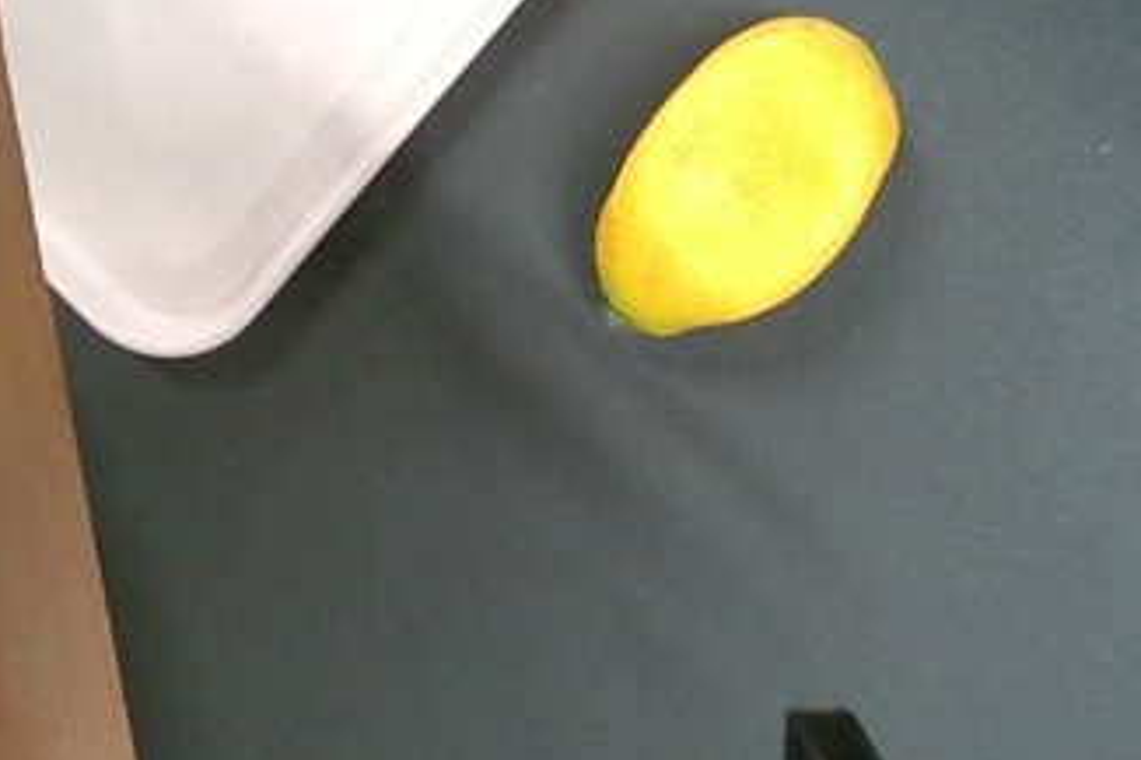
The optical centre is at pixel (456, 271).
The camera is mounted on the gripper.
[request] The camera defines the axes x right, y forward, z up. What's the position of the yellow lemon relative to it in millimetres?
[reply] 66, 307, 22
